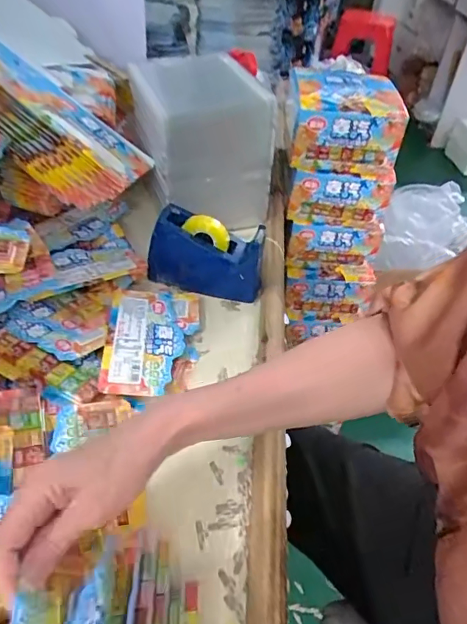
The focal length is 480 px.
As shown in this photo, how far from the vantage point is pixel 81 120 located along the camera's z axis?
0.602 metres

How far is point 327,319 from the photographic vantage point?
0.868 m

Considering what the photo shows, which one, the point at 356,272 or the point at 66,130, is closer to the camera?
the point at 66,130

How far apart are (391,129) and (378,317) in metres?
0.397

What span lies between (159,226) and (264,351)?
0.592ft

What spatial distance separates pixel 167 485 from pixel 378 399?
189 millimetres

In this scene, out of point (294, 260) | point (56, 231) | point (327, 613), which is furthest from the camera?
point (294, 260)

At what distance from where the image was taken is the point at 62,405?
0.442 m

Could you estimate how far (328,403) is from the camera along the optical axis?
366 mm

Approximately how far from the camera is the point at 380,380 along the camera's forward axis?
0.368 m

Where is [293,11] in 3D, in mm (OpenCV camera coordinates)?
(215, -1077, 1732)

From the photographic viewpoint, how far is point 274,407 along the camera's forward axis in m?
0.353

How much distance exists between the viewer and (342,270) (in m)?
0.813

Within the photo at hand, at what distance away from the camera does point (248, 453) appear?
0.434 metres

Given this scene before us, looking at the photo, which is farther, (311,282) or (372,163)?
(311,282)

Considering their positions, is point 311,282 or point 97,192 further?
point 311,282

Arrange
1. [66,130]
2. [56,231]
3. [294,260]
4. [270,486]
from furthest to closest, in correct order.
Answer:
[294,260]
[56,231]
[66,130]
[270,486]

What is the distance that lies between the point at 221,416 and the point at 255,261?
0.259m

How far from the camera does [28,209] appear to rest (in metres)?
0.639

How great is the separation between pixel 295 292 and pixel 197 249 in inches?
12.37

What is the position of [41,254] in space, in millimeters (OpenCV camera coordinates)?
(-220, -65, 554)

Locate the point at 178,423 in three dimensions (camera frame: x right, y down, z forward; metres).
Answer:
(-0.037, 0.075, 0.325)

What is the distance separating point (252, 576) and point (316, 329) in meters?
0.565
